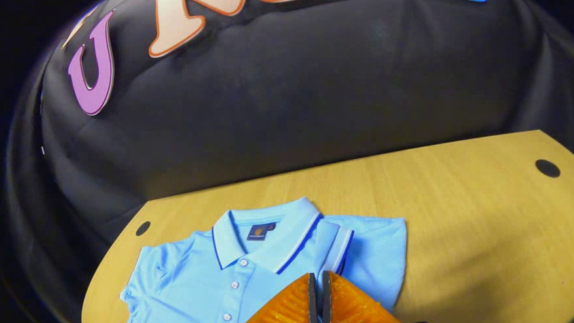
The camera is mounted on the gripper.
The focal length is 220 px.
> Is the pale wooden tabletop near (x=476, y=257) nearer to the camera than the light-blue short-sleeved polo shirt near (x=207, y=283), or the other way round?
the pale wooden tabletop
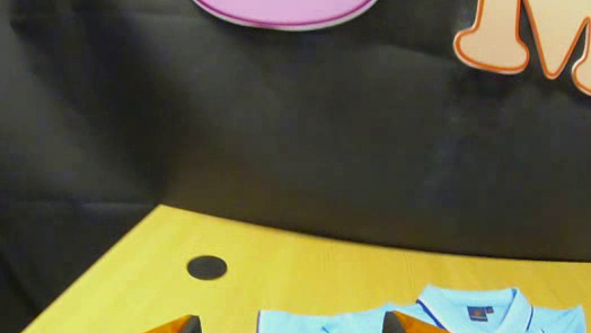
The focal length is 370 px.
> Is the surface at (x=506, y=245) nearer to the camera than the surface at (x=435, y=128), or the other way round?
the surface at (x=435, y=128)
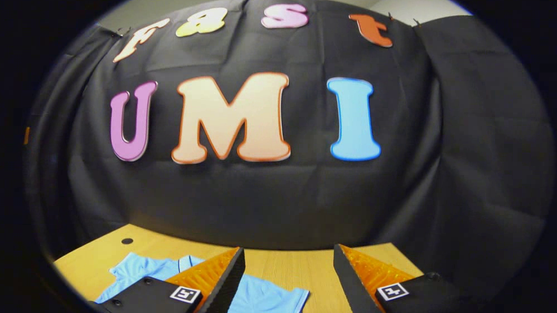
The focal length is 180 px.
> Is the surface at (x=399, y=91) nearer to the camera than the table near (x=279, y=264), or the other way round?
the table near (x=279, y=264)
